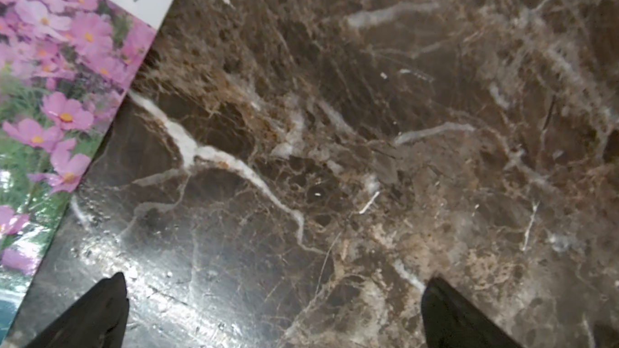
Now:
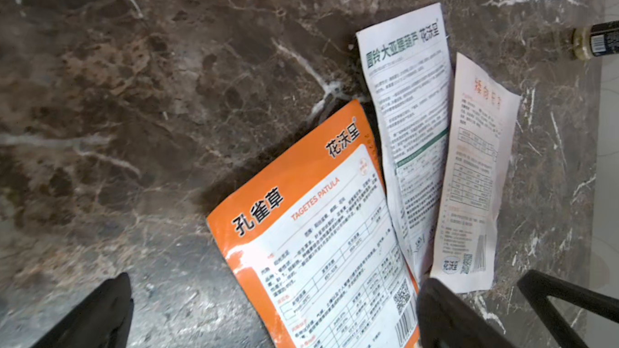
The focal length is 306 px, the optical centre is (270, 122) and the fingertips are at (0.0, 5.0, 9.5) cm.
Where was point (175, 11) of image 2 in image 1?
[543, 258]
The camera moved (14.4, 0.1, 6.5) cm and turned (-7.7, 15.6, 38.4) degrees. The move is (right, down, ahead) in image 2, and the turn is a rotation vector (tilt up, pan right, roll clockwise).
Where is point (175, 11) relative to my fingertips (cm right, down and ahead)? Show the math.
Same point in image 1: (543, 258)
Lens distortion: small
Without the rotation = (543, 258) rotated by (7.7, -15.6, -38.4) degrees = (429, 60)
Shift in x = 429 - 175 = 254 px
Pixels from centre = 429 - 270 = 159 px
Depth = (focal length · move right - pixels from centre · move ahead) / shift = (306 · 14.4 - 159 · 6.5) / 254 = (4406.4 - 1033.5) / 254 = 3372.9 / 254 = 13.3 cm
Right of the camera ≈ -4.1 cm
Down from the camera ≈ -4.5 cm
From the fingertips = (right, down, depth) - fingertips = (-4.1, -4.5, 13.3) - (0.0, 5.0, 9.5) = (-4.1, -9.5, 3.8) cm
Between the fingers? no
